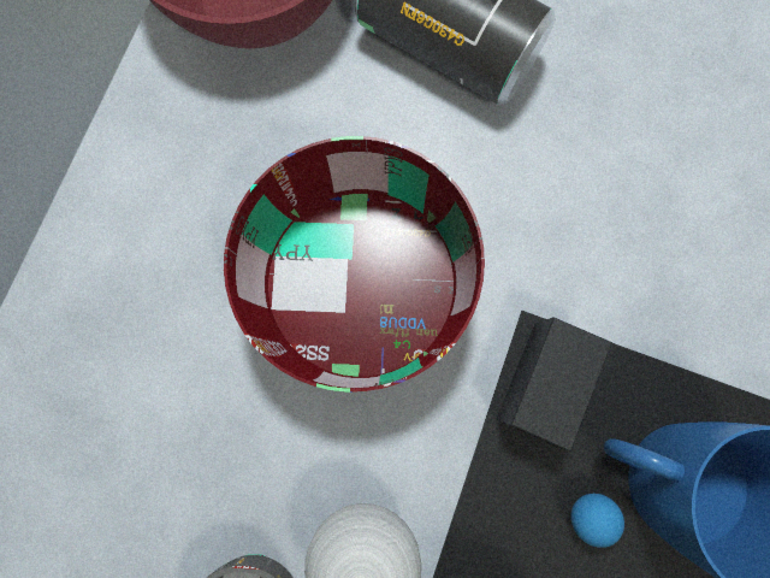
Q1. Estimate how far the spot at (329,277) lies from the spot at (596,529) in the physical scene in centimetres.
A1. ~22.5 cm

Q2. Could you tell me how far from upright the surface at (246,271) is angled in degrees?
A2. ~4 deg

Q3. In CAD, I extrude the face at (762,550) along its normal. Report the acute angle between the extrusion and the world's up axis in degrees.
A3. ~86 deg

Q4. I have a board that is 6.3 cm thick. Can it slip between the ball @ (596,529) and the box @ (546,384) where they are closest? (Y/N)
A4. N

